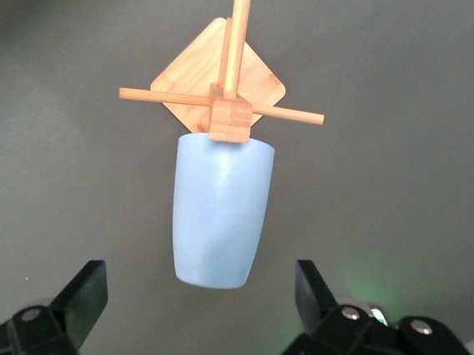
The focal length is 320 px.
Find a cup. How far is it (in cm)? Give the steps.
Location: (222, 177)
Edge pixels: (174, 206), (264, 217)
Size in the image = √((264 - 174)² + (217 - 206)²) = 91 px
True size ≈ 6.9 cm
Distance = focal length × true size / size in the image = 320 × 6.9 / 91 = 24.3 cm
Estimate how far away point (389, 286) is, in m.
0.63
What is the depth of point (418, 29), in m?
0.52
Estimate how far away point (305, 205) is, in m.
0.58
